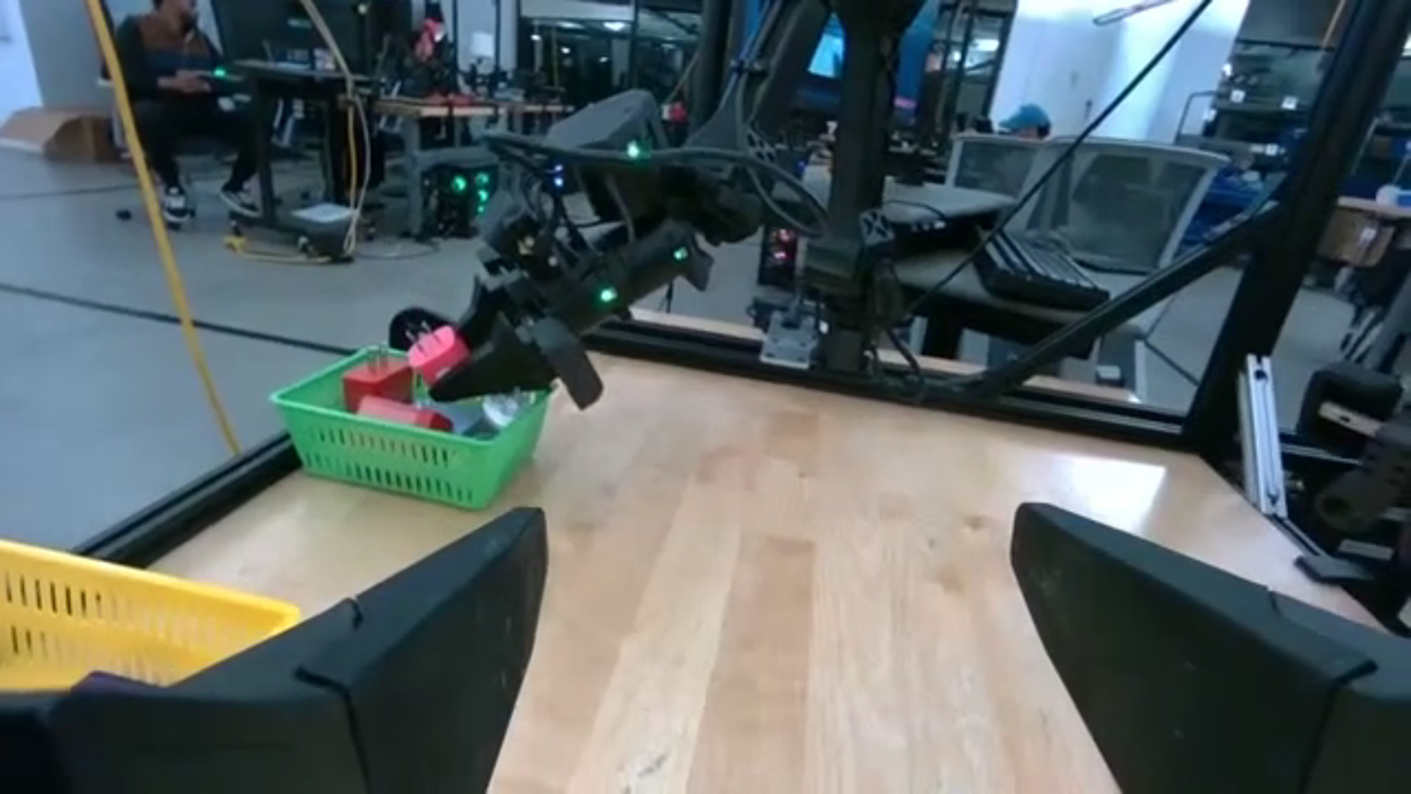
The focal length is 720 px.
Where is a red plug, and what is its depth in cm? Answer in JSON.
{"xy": [437, 351], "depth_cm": 49.8}
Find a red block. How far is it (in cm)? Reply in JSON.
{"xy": [380, 378], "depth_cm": 49.7}
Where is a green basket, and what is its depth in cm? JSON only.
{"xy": [453, 470], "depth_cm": 44.6}
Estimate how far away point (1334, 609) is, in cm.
47.4
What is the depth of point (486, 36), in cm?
454.9
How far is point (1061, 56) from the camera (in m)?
3.800
